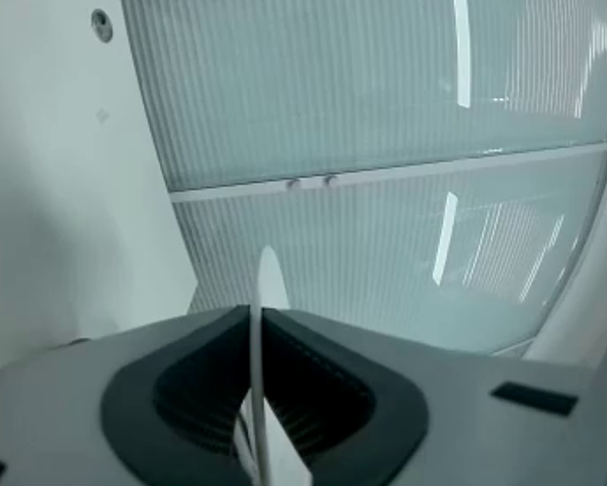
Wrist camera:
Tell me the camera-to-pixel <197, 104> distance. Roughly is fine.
0.54m
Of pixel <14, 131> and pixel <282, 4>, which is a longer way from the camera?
pixel <282, 4>
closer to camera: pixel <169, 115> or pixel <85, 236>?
pixel <85, 236>
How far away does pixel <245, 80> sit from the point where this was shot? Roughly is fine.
0.52m
